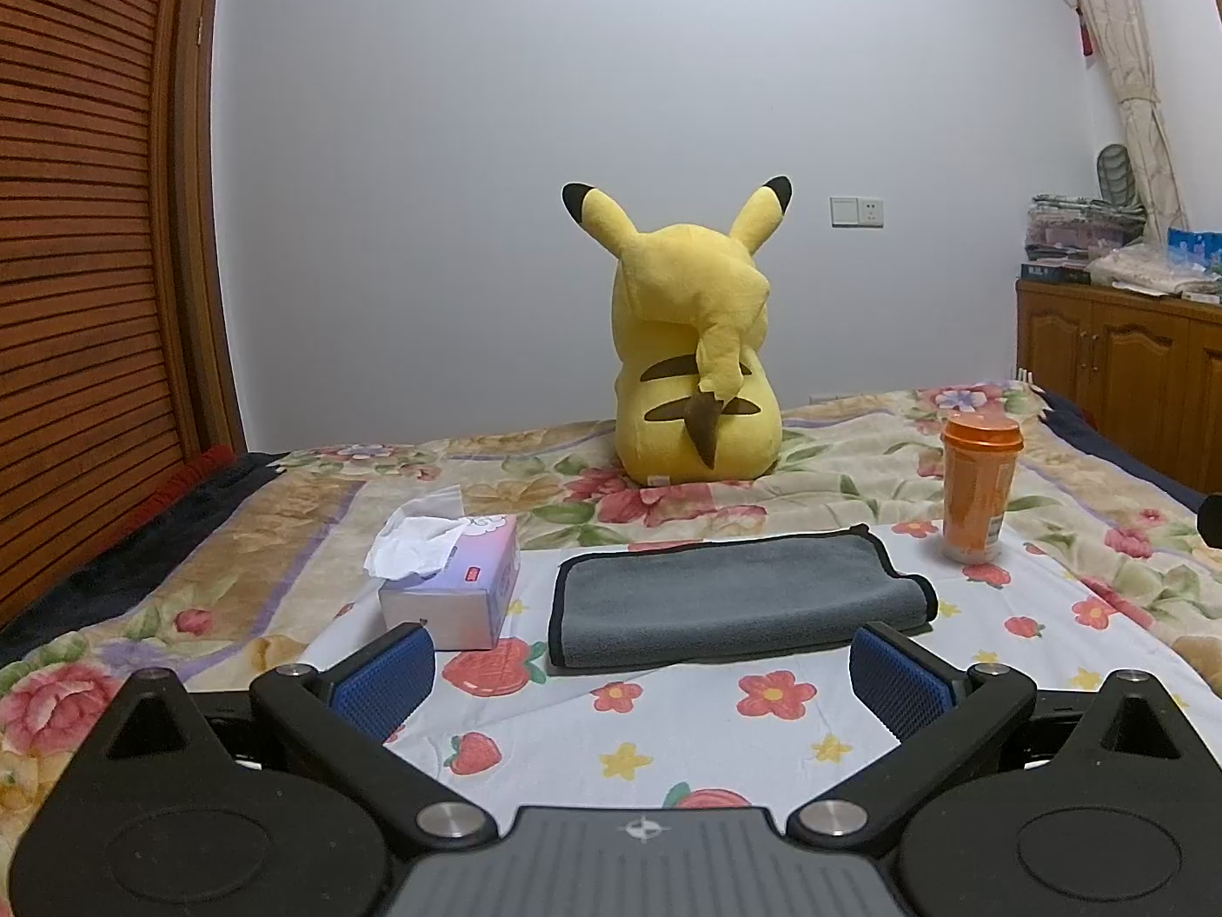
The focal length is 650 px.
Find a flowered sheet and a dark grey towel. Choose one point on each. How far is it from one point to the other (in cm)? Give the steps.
Flowered sheet: at (1116, 558), depth ≈ 56.5 cm
Dark grey towel: at (806, 589), depth ≈ 53.7 cm
Offset across the image ≈ 37.3 cm
Depth offset = 56.5 - 53.7 = 2.8 cm
Total distance = √(offset across the image² + depth offset²) = √(37.3² + 2.8²) = 37.4 cm
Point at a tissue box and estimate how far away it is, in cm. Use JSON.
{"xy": [464, 601], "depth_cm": 47.7}
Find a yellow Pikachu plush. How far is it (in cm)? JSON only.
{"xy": [695, 401], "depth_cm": 82.4}
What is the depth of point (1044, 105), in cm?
163.5
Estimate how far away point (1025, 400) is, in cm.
109.7
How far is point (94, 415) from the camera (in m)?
0.60
